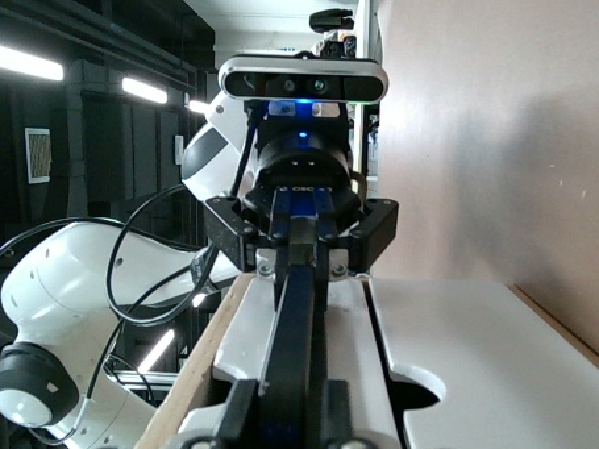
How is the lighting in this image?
Bright strip lights glow against a dark background on the left, while the right side is evenly lit.
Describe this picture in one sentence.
A white robot arm with black joint covers, a black gripper and a silver-framed camera is beside a white panel with a rounded cutout and a wooden edge.
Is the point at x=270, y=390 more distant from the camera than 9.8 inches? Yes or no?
no
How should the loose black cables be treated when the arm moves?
Keep them from snagging or pulling.
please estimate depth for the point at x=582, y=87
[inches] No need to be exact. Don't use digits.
eleven inches
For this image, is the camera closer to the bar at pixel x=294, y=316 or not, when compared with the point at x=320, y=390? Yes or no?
no
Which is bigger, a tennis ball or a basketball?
A basketball is bigger than a tennis ball.
